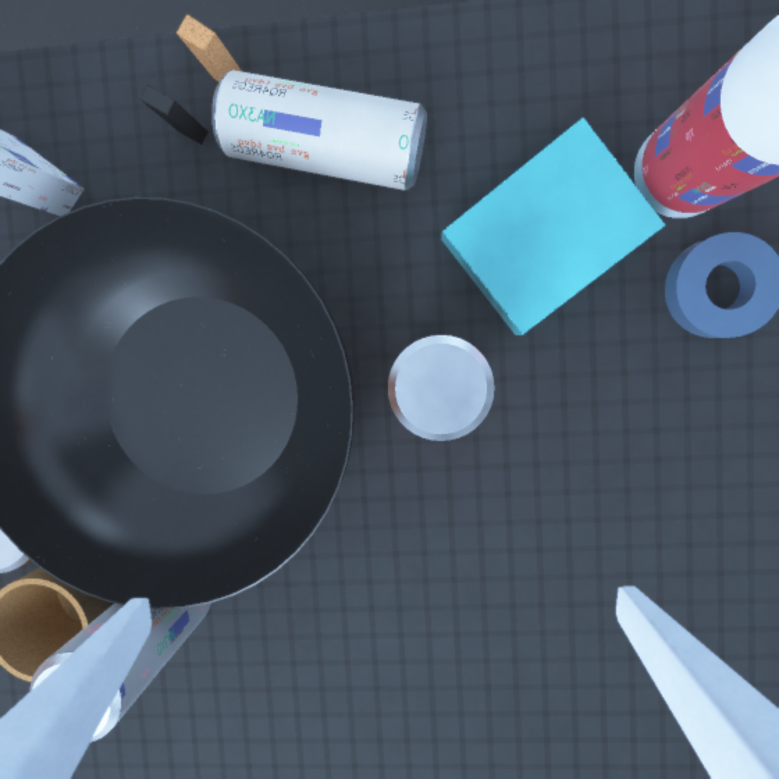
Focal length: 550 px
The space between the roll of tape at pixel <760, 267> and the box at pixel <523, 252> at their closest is 2.6 cm.
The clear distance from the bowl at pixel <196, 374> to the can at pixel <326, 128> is 5.3 cm.
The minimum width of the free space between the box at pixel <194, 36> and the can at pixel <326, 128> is 0.5 cm.
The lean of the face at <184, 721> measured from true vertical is 90°.
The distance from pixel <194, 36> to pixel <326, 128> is 9.6 cm.
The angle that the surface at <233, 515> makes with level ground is 35°.
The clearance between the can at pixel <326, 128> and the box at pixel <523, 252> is 3.7 cm.
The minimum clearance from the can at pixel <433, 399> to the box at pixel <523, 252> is 3.4 cm.
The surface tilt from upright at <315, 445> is 51°.
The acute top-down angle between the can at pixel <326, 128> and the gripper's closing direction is 13°.
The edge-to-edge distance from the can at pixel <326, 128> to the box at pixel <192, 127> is 2.2 cm.
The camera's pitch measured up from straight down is 7°.
